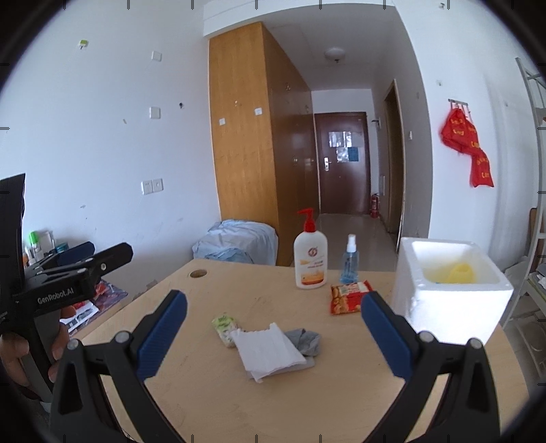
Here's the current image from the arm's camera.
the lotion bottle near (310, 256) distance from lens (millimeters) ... 473
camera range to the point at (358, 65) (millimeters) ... 2140
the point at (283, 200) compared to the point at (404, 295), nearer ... point at (404, 295)
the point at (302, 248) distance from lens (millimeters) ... 471
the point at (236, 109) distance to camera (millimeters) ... 1594
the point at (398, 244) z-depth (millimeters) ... 2177
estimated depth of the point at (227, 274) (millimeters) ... 615
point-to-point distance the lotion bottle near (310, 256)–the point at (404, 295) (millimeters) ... 248
